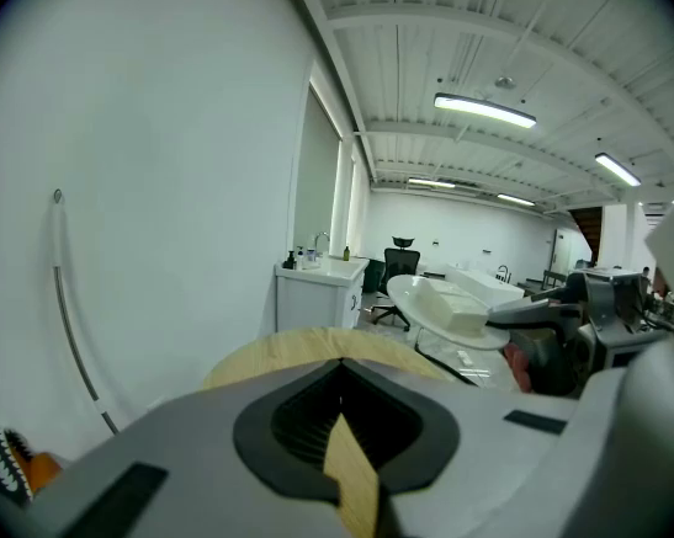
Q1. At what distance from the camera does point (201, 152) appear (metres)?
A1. 0.522

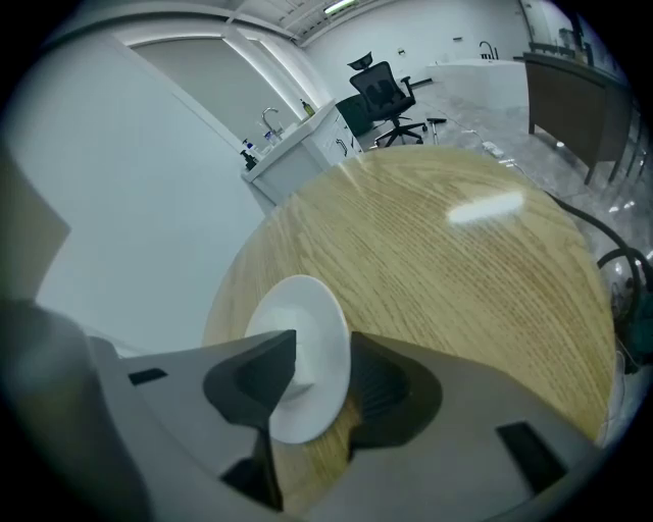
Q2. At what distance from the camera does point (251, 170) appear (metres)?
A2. 0.736

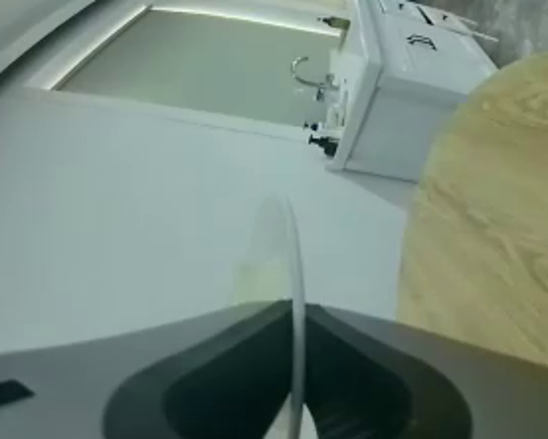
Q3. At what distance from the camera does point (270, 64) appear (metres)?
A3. 1.789

